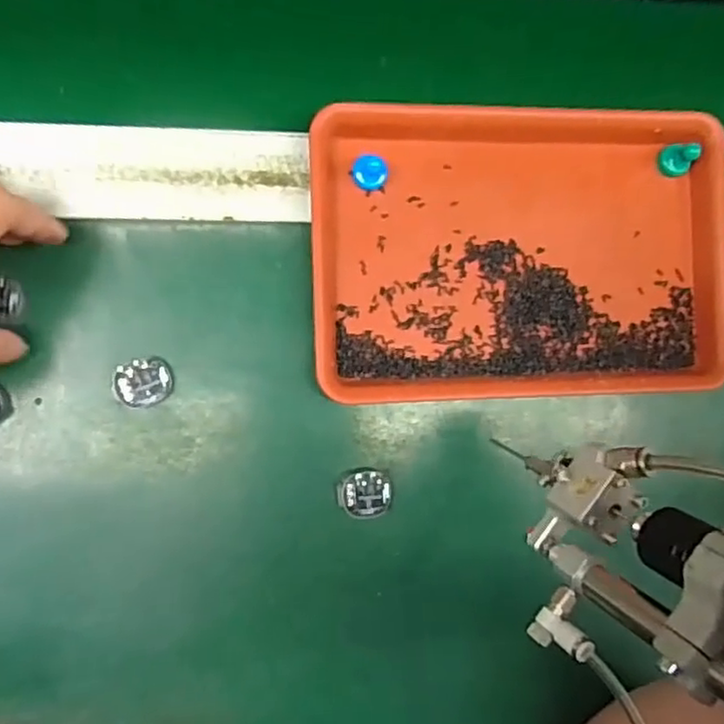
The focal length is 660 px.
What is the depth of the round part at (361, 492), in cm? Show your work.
Edge pixels: (336, 492), (393, 492)
Actual span ≈ 3.1 cm
Apparent span = 393 − 336 = 57 px
Distance from the camera = focal length × actual span / apparent span = 660 × 3.1 / 57 = 35.9 cm
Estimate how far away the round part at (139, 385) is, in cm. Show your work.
Edge pixels: (111, 382), (174, 382)
Actual span ≈ 3.3 cm
Apparent span = 174 − 111 = 63 px
Distance from the camera = focal length × actual span / apparent span = 660 × 3.3 / 63 = 34.6 cm
